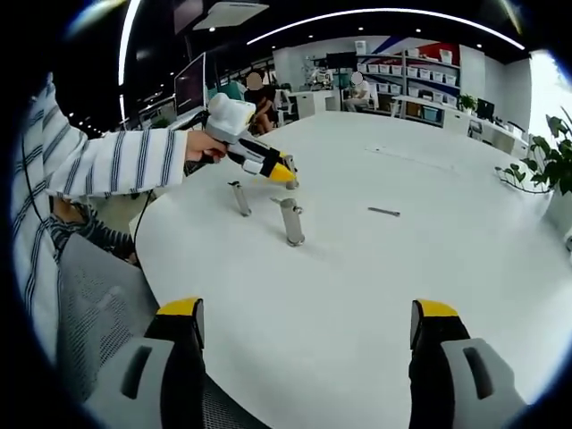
Prompt: what depth is the surface at 375,351 at
Measure in m.
Response: 0.135 m

Prompt: Let me know the depth of the surface at 423,151. Measure in m.
Response: 0.455 m

Prompt: What's the depth of the surface at 165,248 in this frame (m)?
Response: 0.285 m

Prompt: How far is the surface at 392,130 from where the picture was taken (m)?
Response: 0.625 m

Prompt: What's the distance to the surface at 380,263 from the camera position (m)?
Response: 0.213 m

Prompt: Which of the surface at 223,119 and the surface at 300,323 is at the greater distance from the camera?
Response: the surface at 223,119

Prompt: need distance the surface at 165,248 to the surface at 300,323
Measure in m.
Response: 0.276 m

